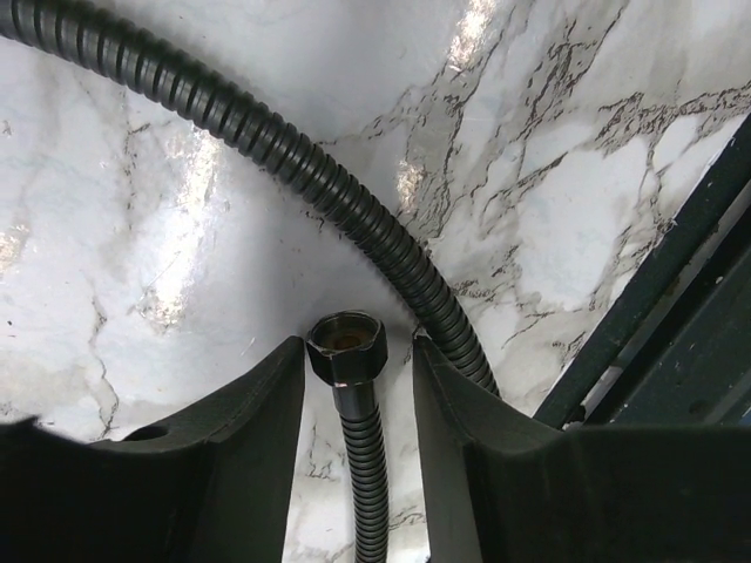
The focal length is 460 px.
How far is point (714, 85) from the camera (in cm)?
13.1
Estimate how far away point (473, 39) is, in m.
0.118
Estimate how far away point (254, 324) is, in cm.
14.7
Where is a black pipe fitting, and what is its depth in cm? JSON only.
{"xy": [347, 348], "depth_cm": 13.7}
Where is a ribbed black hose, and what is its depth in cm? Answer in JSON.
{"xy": [364, 436], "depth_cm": 15.6}
